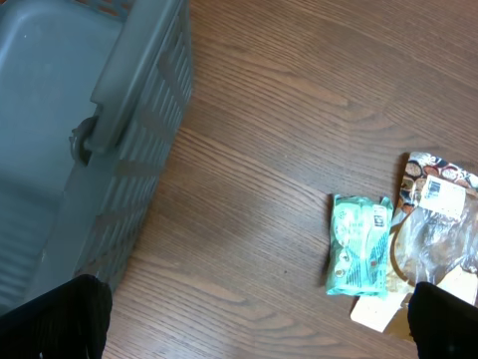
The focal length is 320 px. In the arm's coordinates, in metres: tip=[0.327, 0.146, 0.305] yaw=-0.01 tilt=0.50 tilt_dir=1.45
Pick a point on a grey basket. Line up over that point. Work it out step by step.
Grey basket: at (26, 150)
Spot straight below the gripper: (240, 217)
Gap right in the picture ≈ -0.251 m
Gap up in the picture ≈ 0.078 m
Picture right, in the arm's axes = (cos(yaw), sin(yaw)) = (cos(-0.01), sin(-0.01)) = (1.000, -0.010)
Picture up, in the arm's axes = (-sin(yaw), cos(yaw)) = (0.010, 1.000)
Move = gap right × picture right + gap up × picture up = -0.251 × (1.000, -0.010) + 0.078 × (0.010, 1.000) = (-0.250, 0.081) m
Goal = tip + move = (0.327, 0.146) + (-0.250, 0.081) = (0.077, 0.227) m
Length of the move = √((-0.250)² + 0.081²) = 0.263 m
Lined up before moving (within 0.02 m)? 0.263 ≥ 0.02, so no
